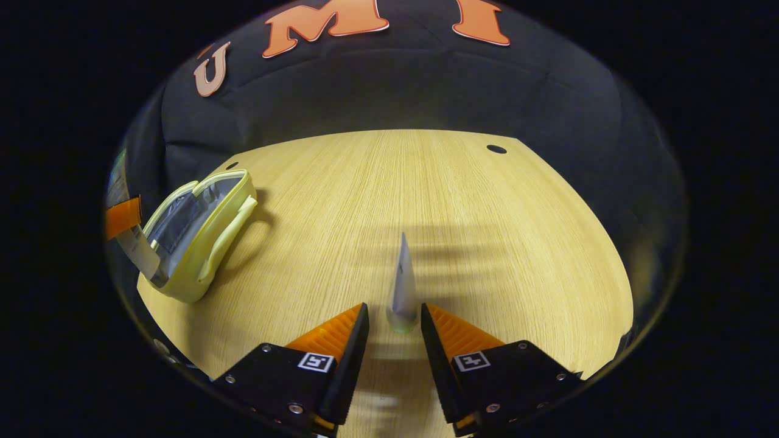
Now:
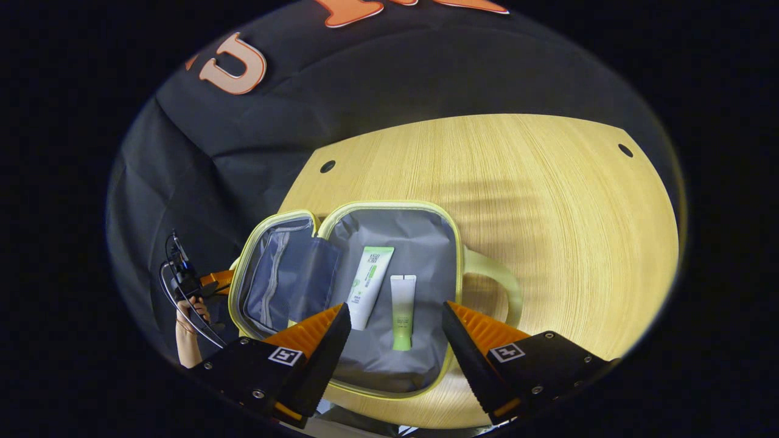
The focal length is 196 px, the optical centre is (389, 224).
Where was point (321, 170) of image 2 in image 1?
[226, 168]
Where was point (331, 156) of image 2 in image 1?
[238, 159]
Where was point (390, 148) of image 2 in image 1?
[272, 154]
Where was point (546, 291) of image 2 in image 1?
[306, 244]
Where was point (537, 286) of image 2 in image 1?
[299, 238]
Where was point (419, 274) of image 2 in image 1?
hidden
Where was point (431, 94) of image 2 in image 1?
[310, 113]
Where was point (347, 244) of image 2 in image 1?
[206, 207]
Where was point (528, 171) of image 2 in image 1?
[348, 163]
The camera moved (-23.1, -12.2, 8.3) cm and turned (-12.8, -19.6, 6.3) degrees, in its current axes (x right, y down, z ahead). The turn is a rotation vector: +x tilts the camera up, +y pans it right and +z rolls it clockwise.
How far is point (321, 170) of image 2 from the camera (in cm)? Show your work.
In image 1: (226, 168)
Lens distortion: too large to triangulate
Depth ≈ 55.2 cm
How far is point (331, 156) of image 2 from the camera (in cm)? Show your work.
In image 1: (238, 159)
Lens distortion: too large to triangulate
Depth ≈ 57.3 cm
